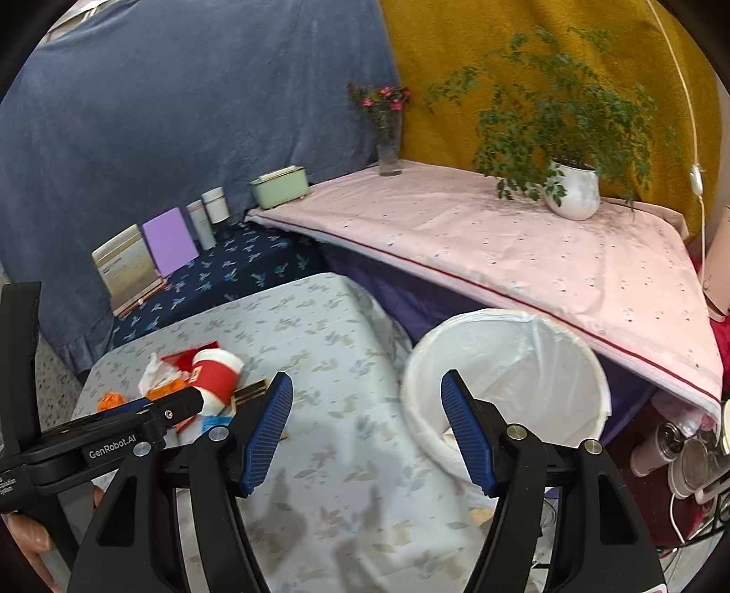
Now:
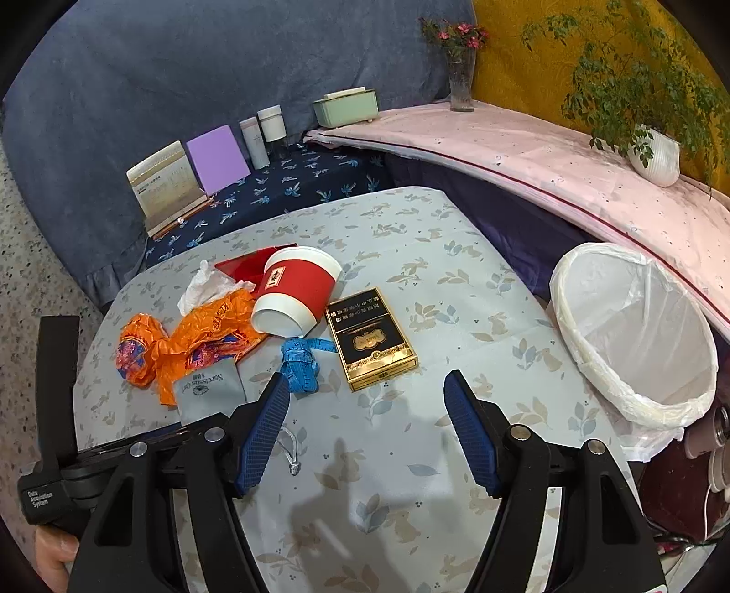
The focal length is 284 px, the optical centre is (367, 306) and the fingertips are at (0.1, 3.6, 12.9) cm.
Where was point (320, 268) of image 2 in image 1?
[225, 366]
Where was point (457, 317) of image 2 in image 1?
[320, 399]
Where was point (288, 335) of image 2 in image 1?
[206, 414]
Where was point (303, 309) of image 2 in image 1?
[214, 397]
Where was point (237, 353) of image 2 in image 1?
[178, 425]
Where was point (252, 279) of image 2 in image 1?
[188, 369]
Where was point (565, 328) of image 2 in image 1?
[405, 404]
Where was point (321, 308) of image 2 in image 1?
[228, 395]
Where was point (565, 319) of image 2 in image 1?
[407, 397]
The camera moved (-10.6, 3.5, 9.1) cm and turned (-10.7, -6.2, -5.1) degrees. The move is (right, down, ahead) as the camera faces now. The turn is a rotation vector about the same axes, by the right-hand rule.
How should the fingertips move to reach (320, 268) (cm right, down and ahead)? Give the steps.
Match in image 1: (225, 366)
Lens distortion: too large to triangulate
Estimated depth ≈ 26.1 cm
Right of the camera = (x - centre x) * depth / focal length = (320 - 367) * 26.1 / 284 = -4.3 cm
Down from the camera = (y - centre y) * depth / focal length = (268 - 306) * 26.1 / 284 = -3.5 cm
From the fingertips = (right, down, depth) - fingertips = (-4.3, -3.5, 26.1) - (0.1, 3.6, 12.9) = (-4.4, -7.1, 13.2) cm
Between the fingers? no
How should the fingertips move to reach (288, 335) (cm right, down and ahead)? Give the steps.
Match in image 1: (206, 414)
Lens distortion: too large to triangulate
Estimated depth ≈ 23.8 cm
Right of the camera ≈ -6.9 cm
Down from the camera ≈ 2.5 cm
From the fingertips = (right, down, depth) - fingertips = (-6.9, 2.5, 23.8) - (0.1, 3.6, 12.9) = (-7.0, -1.1, 10.9) cm
Between the fingers? no
